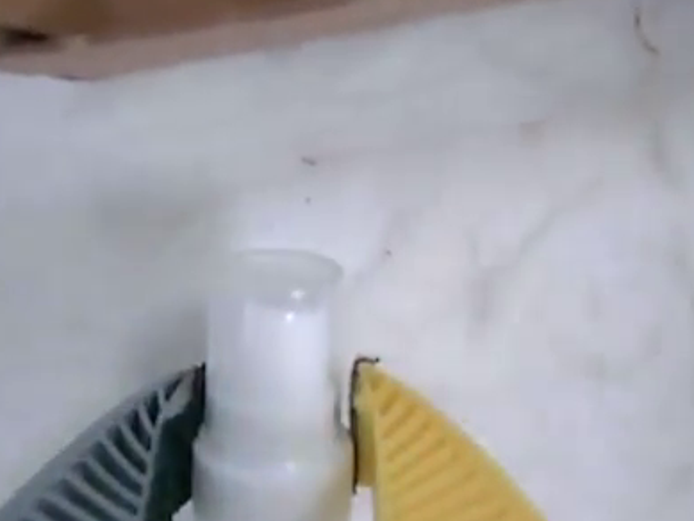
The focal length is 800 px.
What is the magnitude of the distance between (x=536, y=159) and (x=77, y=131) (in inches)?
3.12

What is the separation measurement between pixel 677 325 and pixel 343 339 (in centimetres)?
6.1

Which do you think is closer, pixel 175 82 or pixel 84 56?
pixel 84 56

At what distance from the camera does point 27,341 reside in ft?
0.445

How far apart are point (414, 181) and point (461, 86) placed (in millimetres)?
18

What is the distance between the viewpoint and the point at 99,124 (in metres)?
0.134

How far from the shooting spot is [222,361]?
119 mm

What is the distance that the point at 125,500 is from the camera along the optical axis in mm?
96

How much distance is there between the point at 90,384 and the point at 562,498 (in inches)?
3.48

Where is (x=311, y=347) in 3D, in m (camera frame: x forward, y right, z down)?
(0.118, -0.005, 0.013)

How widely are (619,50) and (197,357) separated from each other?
91 mm

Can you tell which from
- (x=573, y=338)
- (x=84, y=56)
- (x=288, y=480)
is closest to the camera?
(x=84, y=56)

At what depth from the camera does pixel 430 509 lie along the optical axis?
99 millimetres

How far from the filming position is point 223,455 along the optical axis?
115 millimetres

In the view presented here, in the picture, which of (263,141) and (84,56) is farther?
(263,141)

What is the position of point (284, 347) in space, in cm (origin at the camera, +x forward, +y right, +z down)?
(11.6, -0.9, 1.3)

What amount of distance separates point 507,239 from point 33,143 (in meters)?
0.084

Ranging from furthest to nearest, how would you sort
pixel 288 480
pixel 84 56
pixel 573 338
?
pixel 573 338
pixel 288 480
pixel 84 56

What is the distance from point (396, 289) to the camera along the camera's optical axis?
0.143 m

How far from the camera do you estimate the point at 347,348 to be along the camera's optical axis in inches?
5.64

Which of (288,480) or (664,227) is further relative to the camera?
(664,227)

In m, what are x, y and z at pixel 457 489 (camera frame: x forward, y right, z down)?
(0.103, 0.014, 0.029)

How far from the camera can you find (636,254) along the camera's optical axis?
0.148 meters
